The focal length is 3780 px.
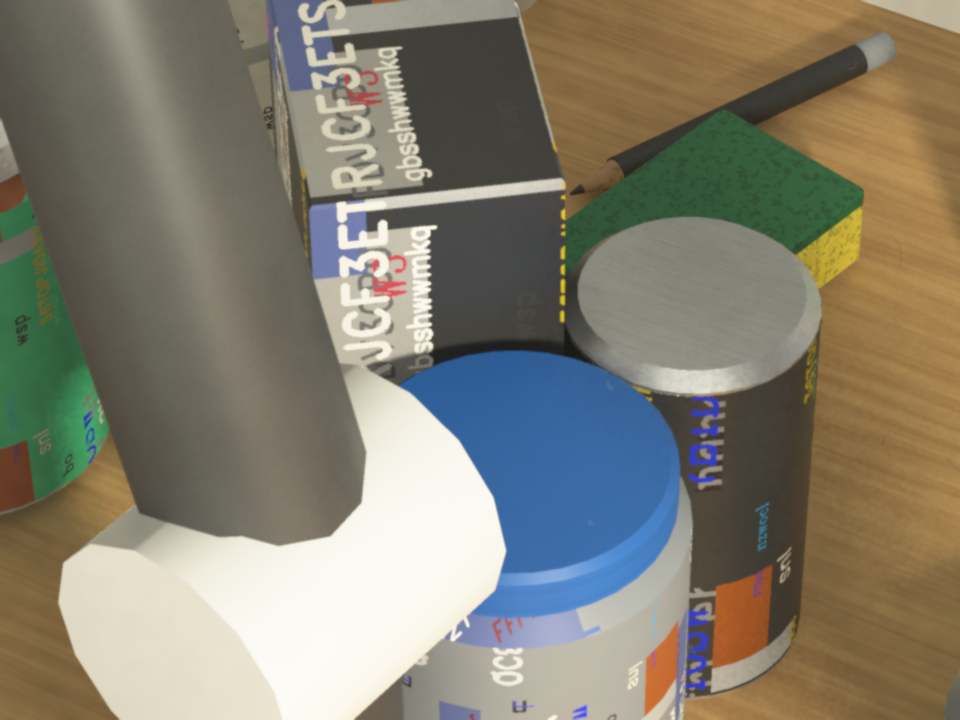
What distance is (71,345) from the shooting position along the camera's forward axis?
1.045 metres

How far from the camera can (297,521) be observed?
0.794 m

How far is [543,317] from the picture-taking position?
0.941 meters

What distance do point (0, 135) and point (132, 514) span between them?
20.8 centimetres

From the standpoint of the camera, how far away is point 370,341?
3.077 ft

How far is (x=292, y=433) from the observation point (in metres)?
0.785

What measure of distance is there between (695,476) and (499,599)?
3.61 inches

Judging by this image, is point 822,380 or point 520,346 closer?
point 520,346

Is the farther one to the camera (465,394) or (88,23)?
(465,394)

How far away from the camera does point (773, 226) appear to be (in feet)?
3.665

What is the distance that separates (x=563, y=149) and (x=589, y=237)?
80mm

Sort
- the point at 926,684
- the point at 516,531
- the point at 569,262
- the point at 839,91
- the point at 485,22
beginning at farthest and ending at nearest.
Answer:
the point at 839,91
the point at 569,262
the point at 926,684
the point at 485,22
the point at 516,531

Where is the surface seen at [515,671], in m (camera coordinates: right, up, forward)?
(0.008, -0.074, 0.896)

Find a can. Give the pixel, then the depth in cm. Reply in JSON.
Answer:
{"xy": [725, 412], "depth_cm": 94.2}

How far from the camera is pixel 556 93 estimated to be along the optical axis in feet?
3.963

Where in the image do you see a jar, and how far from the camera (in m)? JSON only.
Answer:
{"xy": [567, 547], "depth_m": 0.887}

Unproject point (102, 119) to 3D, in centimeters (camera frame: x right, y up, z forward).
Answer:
(-7.4, 4.7, 73.9)

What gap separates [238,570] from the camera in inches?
31.05

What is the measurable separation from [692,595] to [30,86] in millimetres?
308
